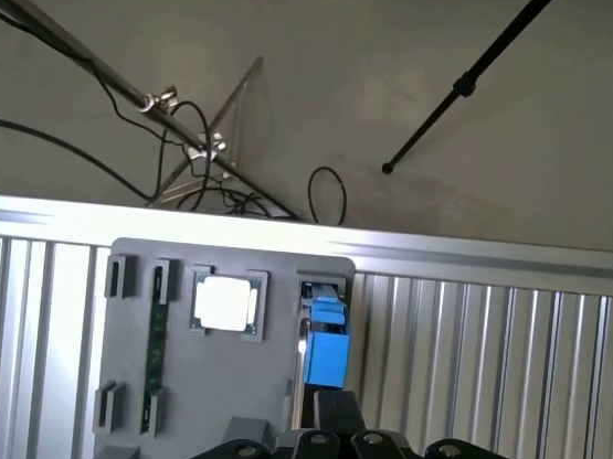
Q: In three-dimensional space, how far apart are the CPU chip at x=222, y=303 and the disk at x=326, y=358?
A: Roughly 16.1 centimetres.
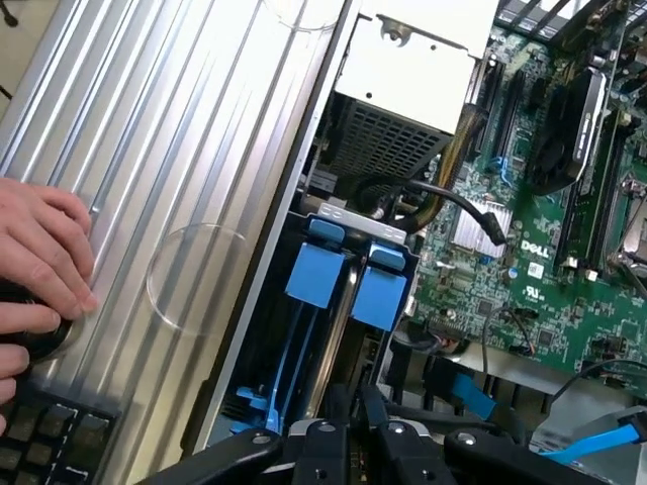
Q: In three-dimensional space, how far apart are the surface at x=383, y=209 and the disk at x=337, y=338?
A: Roughly 17.3 centimetres.
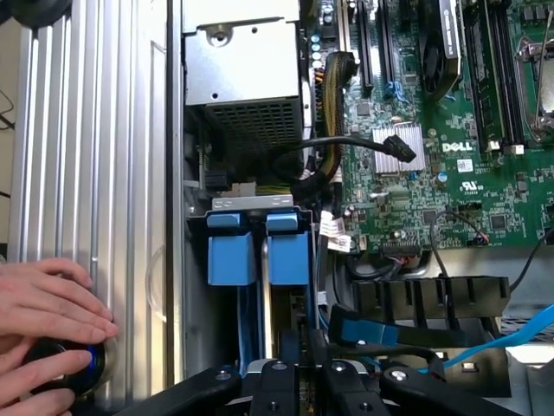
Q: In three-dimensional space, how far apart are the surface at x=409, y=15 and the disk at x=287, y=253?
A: Roughly 28.6 centimetres.
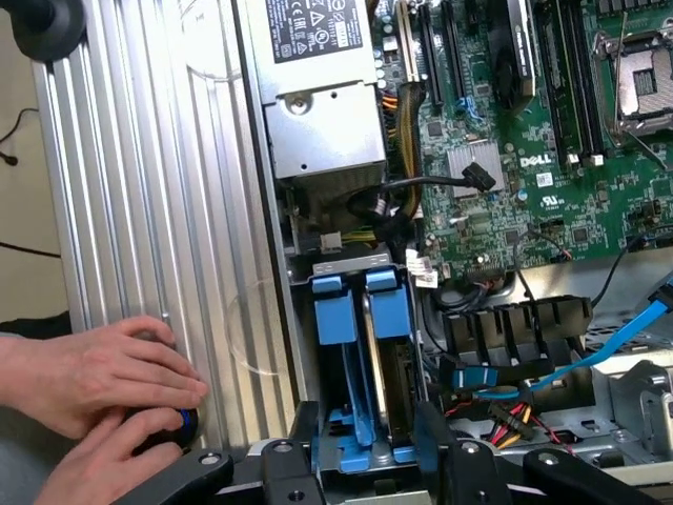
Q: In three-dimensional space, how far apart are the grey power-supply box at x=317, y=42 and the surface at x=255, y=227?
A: Roughly 21.1 centimetres.
